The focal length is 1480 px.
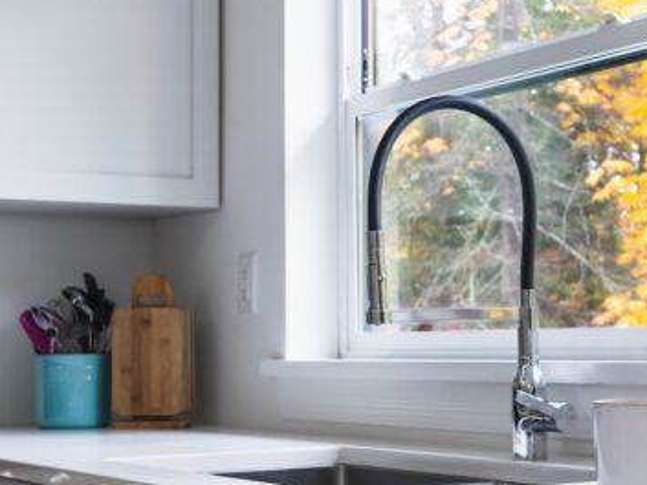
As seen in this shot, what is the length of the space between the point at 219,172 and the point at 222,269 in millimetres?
212

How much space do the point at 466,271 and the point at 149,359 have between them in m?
0.78

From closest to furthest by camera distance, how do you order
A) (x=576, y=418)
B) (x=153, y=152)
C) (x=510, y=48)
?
(x=576, y=418) < (x=510, y=48) < (x=153, y=152)

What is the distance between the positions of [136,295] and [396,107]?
737 mm

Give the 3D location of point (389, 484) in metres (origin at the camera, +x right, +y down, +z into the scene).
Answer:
(0.11, 0.39, 2.37)

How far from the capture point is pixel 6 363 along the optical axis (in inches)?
133

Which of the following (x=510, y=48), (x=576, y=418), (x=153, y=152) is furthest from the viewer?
(x=153, y=152)

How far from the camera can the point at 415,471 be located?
2295 mm

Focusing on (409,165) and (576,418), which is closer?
(576,418)

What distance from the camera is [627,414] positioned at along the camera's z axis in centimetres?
146

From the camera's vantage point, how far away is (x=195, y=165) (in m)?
3.23

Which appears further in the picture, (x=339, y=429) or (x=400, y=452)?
(x=339, y=429)

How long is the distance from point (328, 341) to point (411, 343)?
28 cm

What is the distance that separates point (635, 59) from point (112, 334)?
1.38m

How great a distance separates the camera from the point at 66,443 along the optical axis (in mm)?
2713

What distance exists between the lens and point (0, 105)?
3.01 metres

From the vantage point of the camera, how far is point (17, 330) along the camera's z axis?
3.39 m

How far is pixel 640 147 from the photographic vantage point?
7.44 ft

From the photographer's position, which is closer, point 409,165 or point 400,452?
point 400,452

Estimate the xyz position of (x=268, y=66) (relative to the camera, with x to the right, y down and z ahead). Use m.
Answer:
(-0.11, -0.36, 3.09)

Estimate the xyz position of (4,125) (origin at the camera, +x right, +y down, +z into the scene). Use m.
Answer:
(-0.63, -0.23, 3.01)

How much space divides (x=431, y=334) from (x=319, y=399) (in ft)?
0.90

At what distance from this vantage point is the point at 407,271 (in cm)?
289
